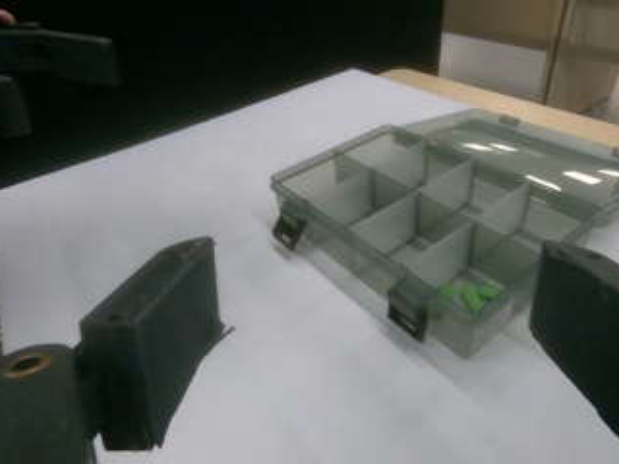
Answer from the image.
Q1. Please report the distance between the lens and the spot at pixel (480,153). Answer in mm. Format: JSON
A1. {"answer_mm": 397}

Q2. Taking the spot at pixel (84,292) as the closer one, how much farther is the spot at pixel (78,215)? Answer in mm. Format: JSON
A2. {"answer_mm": 86}

Q3. Seen from the camera, which is farther off, the spot at pixel (213,372) or the spot at pixel (329,26)? Format: JSON
A3. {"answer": "spot at pixel (329,26)"}

Q4. Tell me how far into the scene the spot at pixel (523,240) sits, measured from the camera. Answer in mm. Format: JSON
A4. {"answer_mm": 295}

Q5. camera to the spot at pixel (144,101) distance pls
Answer in mm. Format: JSON
A5. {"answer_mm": 864}

